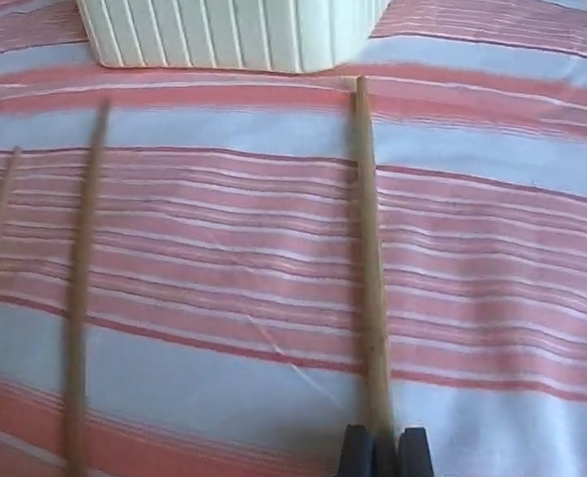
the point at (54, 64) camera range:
29.0 cm
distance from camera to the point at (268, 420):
13.0 cm
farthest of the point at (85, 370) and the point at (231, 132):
the point at (231, 132)
